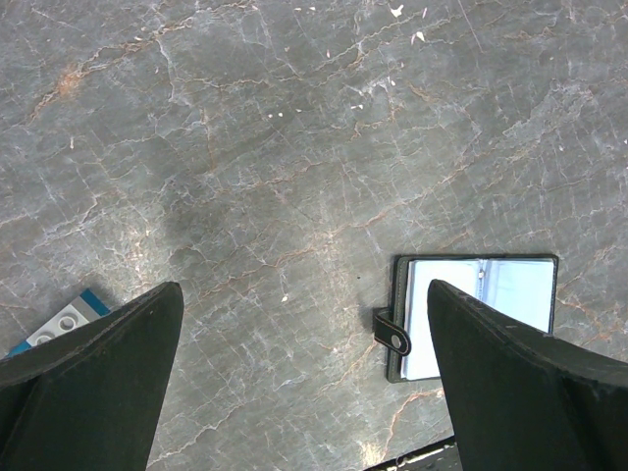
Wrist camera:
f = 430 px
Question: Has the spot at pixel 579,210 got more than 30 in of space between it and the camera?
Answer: Nope.

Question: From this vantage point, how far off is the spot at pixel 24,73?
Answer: 10.0 in.

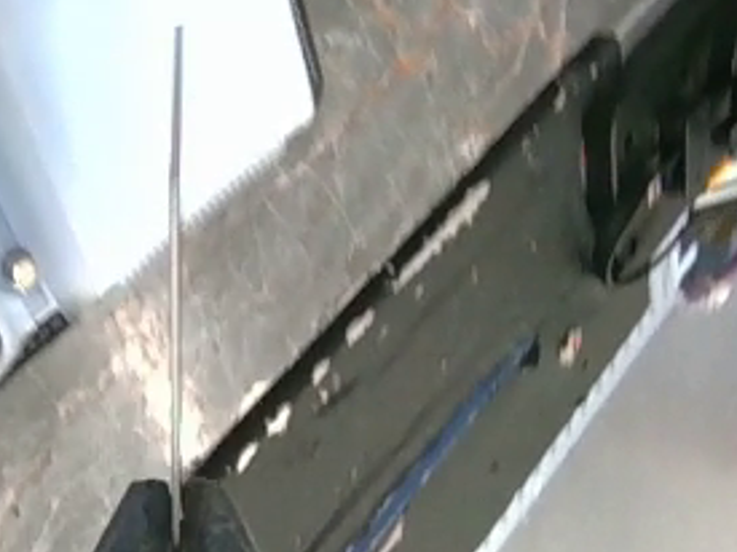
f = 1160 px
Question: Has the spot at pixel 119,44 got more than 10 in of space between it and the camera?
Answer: Nope.

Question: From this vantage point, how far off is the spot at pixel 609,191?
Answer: 14.6 in.

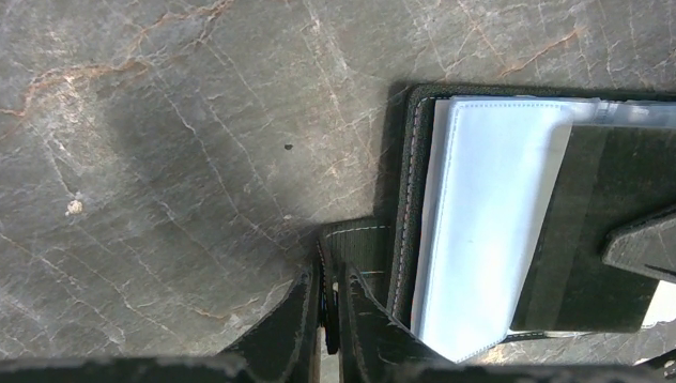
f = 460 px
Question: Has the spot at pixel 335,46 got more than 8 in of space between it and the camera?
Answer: Nope.

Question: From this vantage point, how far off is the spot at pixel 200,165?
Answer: 5.0 in.

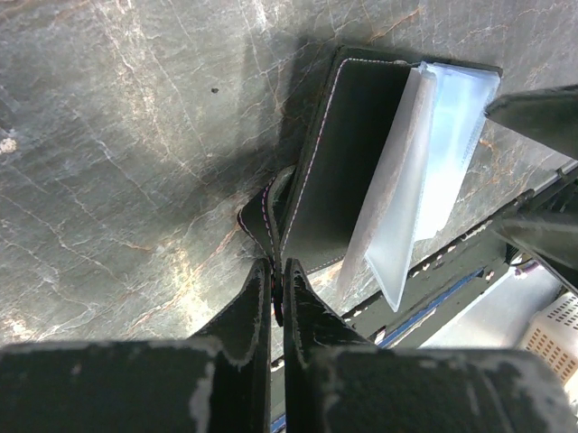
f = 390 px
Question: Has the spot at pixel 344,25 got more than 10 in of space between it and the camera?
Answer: Nope.

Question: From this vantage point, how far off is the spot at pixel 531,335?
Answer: 28.3 in.

